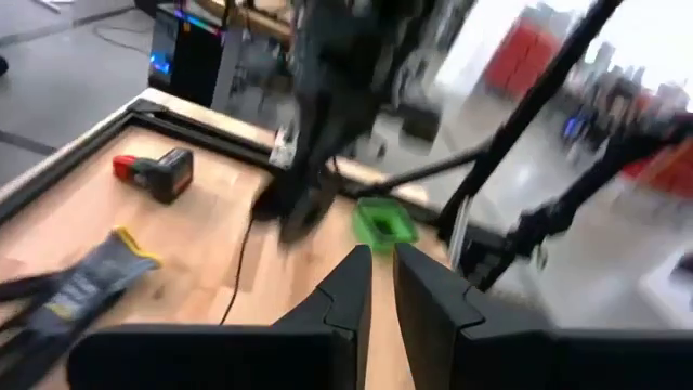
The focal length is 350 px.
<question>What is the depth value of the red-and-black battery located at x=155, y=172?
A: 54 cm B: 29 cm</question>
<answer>A</answer>
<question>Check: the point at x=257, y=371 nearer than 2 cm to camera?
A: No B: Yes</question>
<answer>A</answer>
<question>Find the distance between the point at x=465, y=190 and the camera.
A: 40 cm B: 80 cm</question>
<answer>B</answer>
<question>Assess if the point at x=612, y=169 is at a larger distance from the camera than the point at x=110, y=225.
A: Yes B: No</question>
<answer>A</answer>
